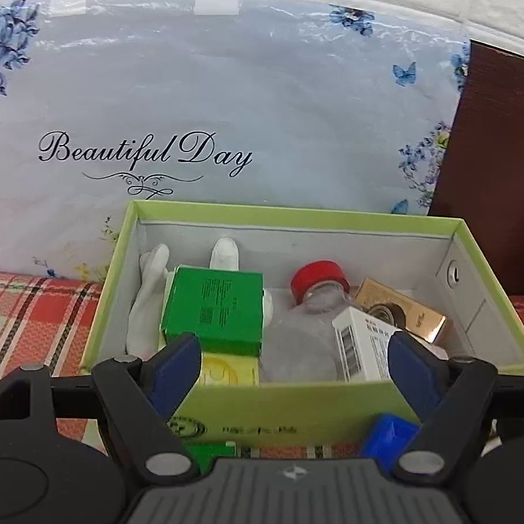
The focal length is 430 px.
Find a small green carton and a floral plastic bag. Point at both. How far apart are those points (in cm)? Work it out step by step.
Small green carton: pixel (214, 312), depth ≈ 27.1 cm
Floral plastic bag: pixel (185, 104), depth ≈ 29.0 cm
Difference across the image ≈ 14.5 cm
Depth difference = 29.0 - 27.1 = 1.9 cm
Distance = √(difference across the image² + depth difference²) = √(14.5² + 1.9²) = 14.6 cm
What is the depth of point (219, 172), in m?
0.323
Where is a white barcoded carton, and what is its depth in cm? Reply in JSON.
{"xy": [367, 344], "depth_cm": 26.4}
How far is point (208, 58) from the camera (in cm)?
27.3
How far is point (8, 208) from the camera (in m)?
0.322
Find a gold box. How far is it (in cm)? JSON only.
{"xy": [407, 312], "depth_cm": 33.0}
